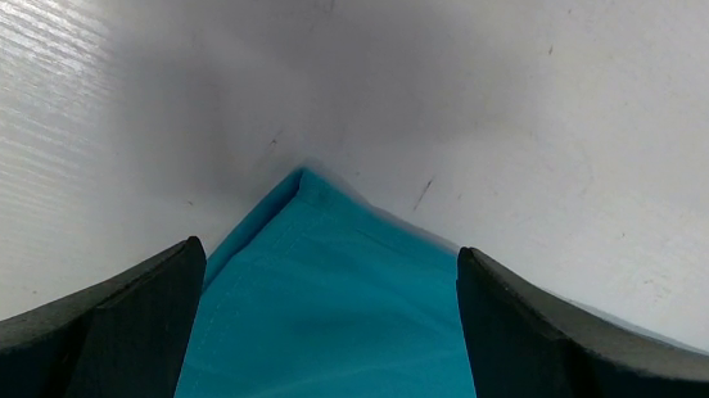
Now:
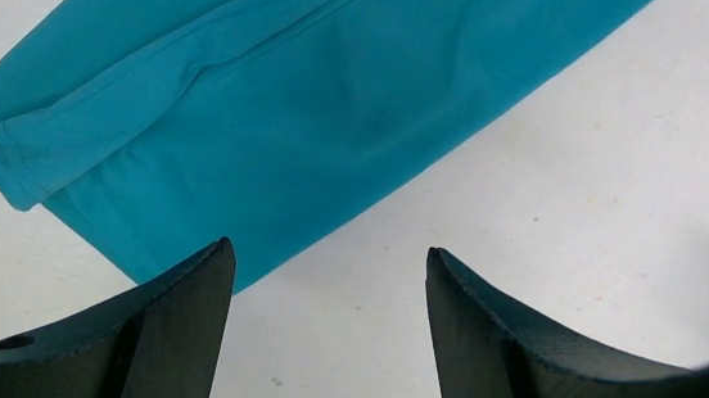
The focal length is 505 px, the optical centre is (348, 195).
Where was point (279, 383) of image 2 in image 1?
out of view
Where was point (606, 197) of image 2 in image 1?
hidden
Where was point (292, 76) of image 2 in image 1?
hidden
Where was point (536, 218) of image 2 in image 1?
hidden
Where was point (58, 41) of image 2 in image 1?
out of view
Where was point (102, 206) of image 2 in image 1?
out of view
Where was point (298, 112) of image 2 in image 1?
hidden
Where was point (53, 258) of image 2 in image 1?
out of view
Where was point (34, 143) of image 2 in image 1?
out of view
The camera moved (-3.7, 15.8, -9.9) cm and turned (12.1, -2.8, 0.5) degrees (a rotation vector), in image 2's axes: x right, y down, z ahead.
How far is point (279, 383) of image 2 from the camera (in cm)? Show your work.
Same point in image 1: out of view, so can't triangulate
Depth ≈ 37.5 cm
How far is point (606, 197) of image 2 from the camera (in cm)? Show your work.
Same point in image 1: hidden, so can't triangulate
Depth ≈ 36.9 cm
